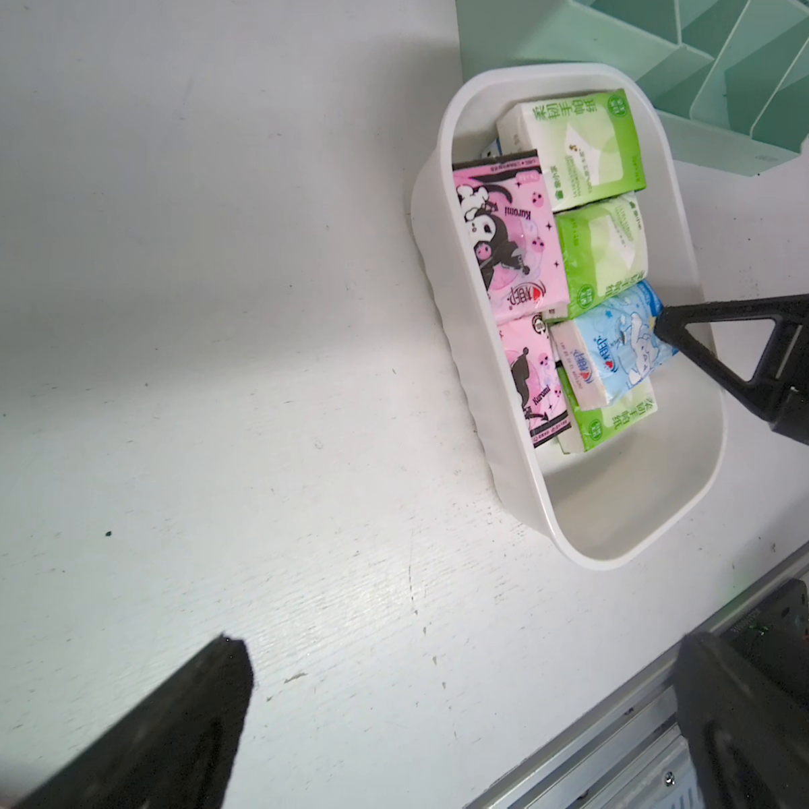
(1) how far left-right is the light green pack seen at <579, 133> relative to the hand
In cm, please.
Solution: 6.1 cm right, roughly.
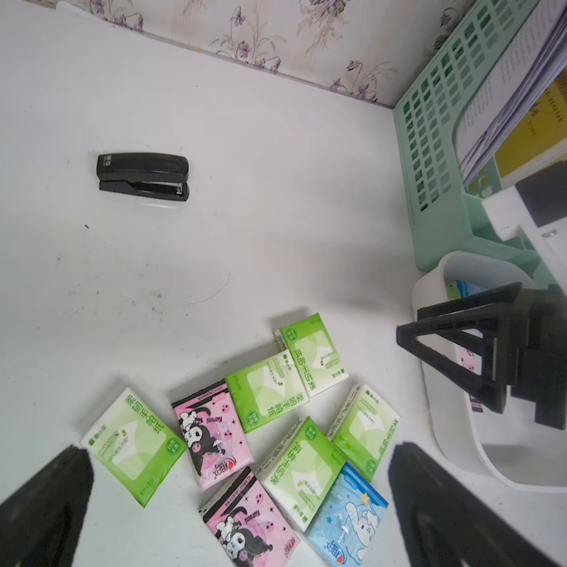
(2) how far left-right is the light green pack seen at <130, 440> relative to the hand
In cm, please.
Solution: 9.4 cm left, roughly.
